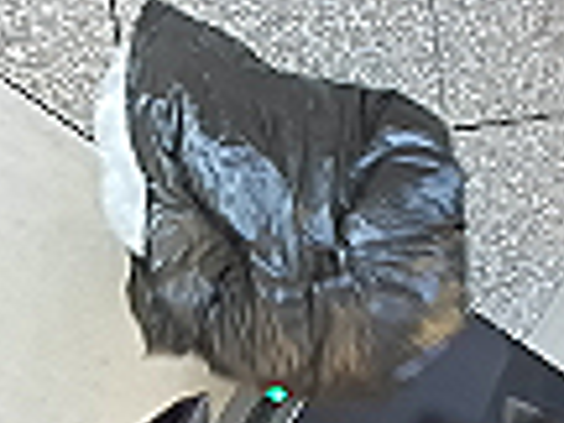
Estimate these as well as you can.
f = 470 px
Is it the surface at <86, 101> or the surface at <530, 86> that's farther from the camera?
(A) the surface at <86, 101>
(B) the surface at <530, 86>
Answer:
(B)
Does the surface at <530, 75> or the surface at <54, 352> sit farther from the camera?
(A) the surface at <54, 352>
(B) the surface at <530, 75>
Answer:
(B)
What is the direct line distance between the surface at <91, 169> and the surface at <530, 75>?
(A) 137.3 centimetres
(B) 28.5 centimetres
(C) 81.3 centimetres
(D) 48.2 centimetres
Answer:
(C)
Where along the depth axis is the surface at <441, 75>, counting from the camera?
(A) 43.2 centimetres
(B) 90.0 centimetres
Answer:
(B)
Find the depth of the surface at <91, 169>.
(A) 73.6 centimetres
(B) 153.3 centimetres
Answer:
(A)
How far into the scene is the surface at <509, 80>, counting from the camera?
(A) 132.0 centimetres
(B) 89.9 centimetres
Answer:
(B)
